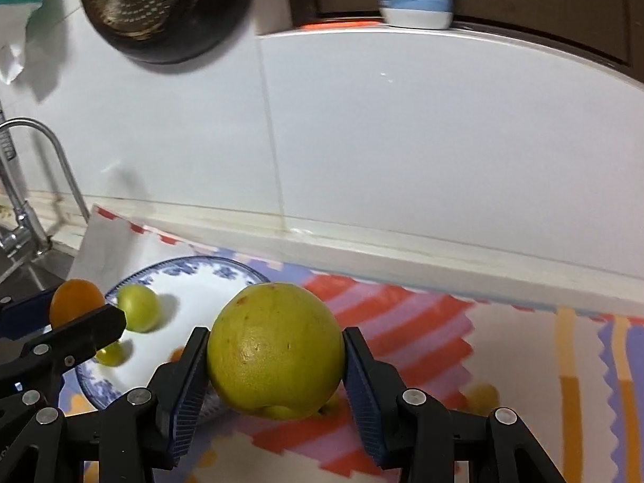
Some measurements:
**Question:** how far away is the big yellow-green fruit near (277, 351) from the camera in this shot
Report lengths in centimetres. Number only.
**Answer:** 9.5

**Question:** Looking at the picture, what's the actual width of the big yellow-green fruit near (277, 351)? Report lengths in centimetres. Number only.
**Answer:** 4.6

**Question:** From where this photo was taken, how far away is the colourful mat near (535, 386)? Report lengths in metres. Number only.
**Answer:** 0.199

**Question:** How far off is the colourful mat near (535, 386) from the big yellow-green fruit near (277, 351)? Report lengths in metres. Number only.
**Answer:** 0.269

